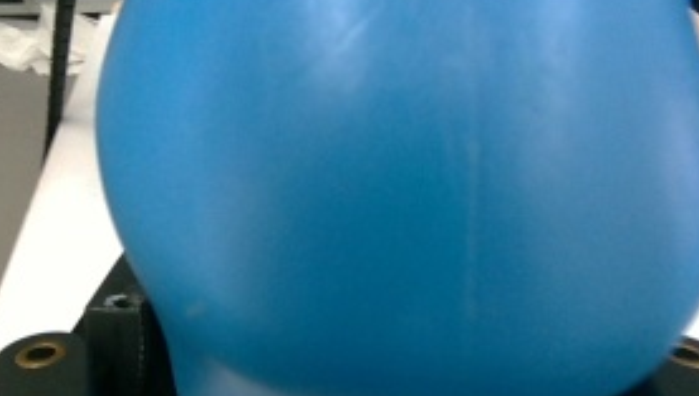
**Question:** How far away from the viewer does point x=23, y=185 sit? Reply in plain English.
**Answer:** The estimated depth of point x=23, y=185 from the camera is 124.2 centimetres.

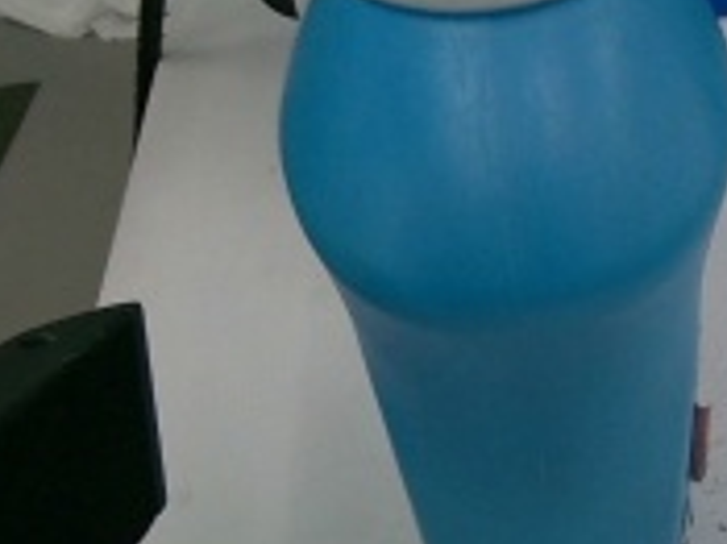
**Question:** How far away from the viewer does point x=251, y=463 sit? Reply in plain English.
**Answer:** The estimated depth of point x=251, y=463 from the camera is 27.0 centimetres.

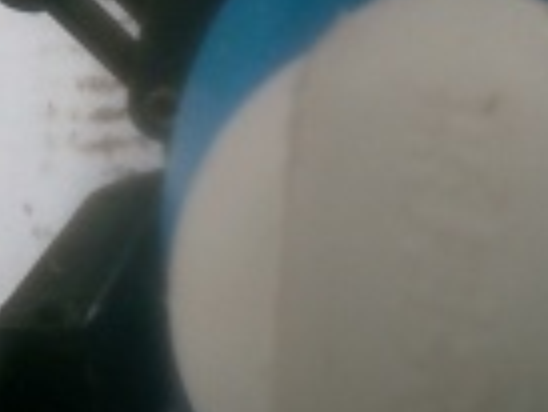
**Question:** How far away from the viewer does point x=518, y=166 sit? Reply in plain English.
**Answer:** The estimated depth of point x=518, y=166 from the camera is 6.3 centimetres.

